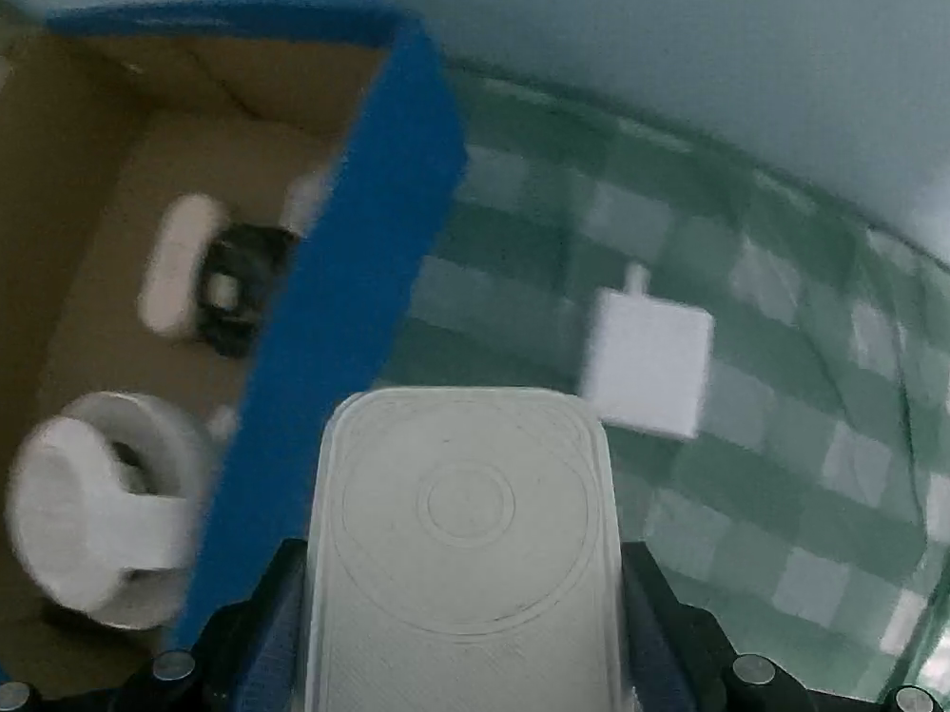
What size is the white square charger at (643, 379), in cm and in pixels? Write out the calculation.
Real size ≈ 5.3 cm
Edge pixels: (634, 431), (660, 298)
Apparent size = √((660 − 634)² + (431 − 298)²) = 136 px
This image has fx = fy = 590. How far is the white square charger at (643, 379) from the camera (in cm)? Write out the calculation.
Depth = focal length × real size ÷ apparent size = 590 × 5.3 ÷ 136 = 23.0 cm
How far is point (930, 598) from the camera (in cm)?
20.7
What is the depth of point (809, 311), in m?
0.231
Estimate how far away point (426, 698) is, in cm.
9.3
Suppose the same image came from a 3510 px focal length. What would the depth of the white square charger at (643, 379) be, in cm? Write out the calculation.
Depth = focal length × real size ÷ apparent size = 3510 × 5.3 ÷ 136 = 136.8 cm
